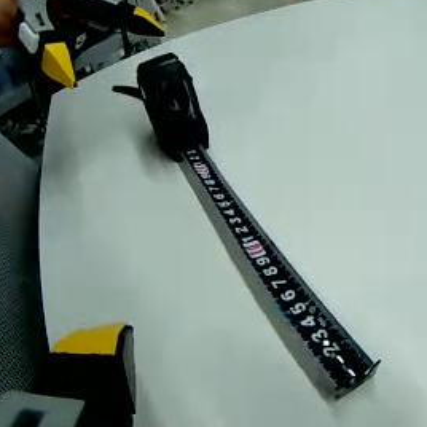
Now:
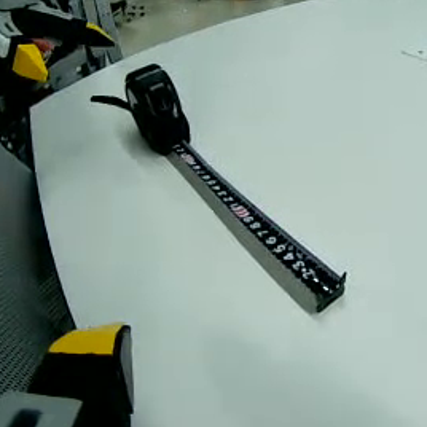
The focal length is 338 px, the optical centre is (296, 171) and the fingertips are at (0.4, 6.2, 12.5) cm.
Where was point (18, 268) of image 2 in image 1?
[1, 276]
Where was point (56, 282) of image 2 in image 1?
[38, 293]
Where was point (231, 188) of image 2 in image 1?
[240, 204]
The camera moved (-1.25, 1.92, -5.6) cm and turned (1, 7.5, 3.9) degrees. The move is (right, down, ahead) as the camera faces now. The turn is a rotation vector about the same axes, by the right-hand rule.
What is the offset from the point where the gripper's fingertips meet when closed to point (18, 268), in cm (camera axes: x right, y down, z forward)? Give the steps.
In image 1: (1, 276)
Lens distortion: too large to triangulate
Depth: about 21.1 cm
Right of the camera: about -24.3 cm
Down from the camera: about 8.4 cm
From the fingertips = (right, down, depth) - fingertips = (-24.3, 8.4, 21.1) - (0.4, 6.2, 12.5) = (-24.7, 2.2, 8.6) cm
Would closing now pinch that exact spot? no
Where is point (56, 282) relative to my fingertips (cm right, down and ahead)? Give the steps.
In image 1: (38, 293)
Lens distortion: too large to triangulate
Depth: about 25.0 cm
Right of the camera: about -22.9 cm
Down from the camera: about 10.6 cm
From the fingertips = (right, down, depth) - fingertips = (-22.9, 10.6, 25.0) - (0.4, 6.2, 12.5) = (-23.3, 4.4, 12.5) cm
Would closing now pinch that exact spot? no
